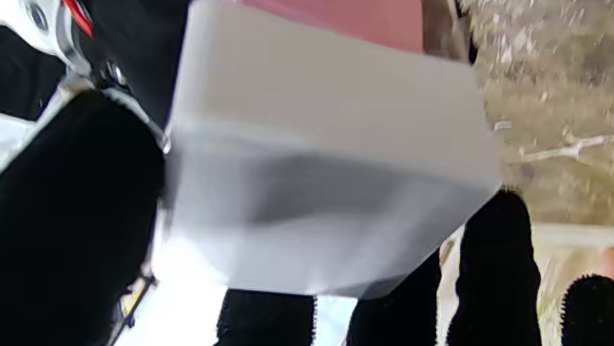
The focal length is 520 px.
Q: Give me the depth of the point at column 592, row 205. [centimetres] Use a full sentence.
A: The depth of the point at column 592, row 205 is 59.3 centimetres.
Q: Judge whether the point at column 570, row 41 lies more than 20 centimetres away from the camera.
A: Yes.
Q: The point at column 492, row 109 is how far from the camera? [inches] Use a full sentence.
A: The range from the camera to the point at column 492, row 109 is 19.9 inches.
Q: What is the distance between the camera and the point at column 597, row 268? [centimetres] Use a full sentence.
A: The estimated depth of the point at column 597, row 268 from the camera is 70.7 centimetres.
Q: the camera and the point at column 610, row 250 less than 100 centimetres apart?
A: Yes.
